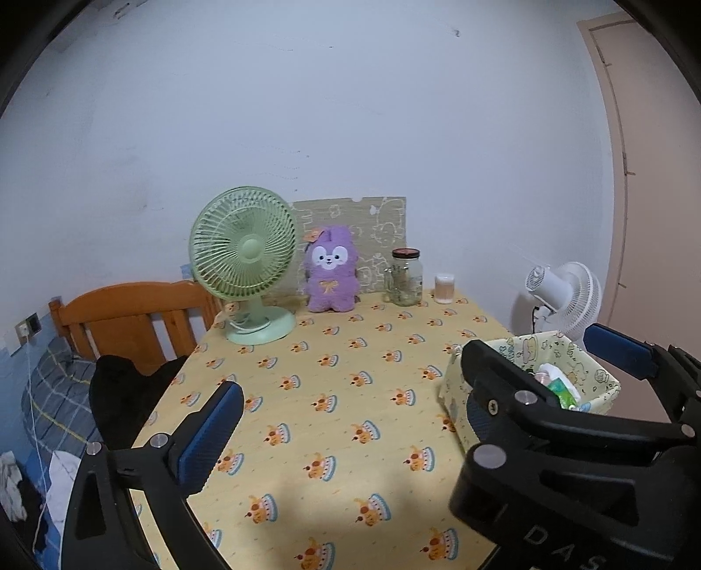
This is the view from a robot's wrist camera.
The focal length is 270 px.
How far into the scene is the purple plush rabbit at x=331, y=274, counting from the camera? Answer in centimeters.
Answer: 65.4
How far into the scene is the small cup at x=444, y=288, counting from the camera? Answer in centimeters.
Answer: 68.4
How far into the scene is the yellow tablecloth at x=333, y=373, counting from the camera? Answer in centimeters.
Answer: 44.9
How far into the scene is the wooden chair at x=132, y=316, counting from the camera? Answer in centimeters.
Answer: 69.1
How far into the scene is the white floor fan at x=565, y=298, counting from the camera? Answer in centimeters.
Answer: 65.9
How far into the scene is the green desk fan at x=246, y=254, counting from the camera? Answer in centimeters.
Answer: 43.7
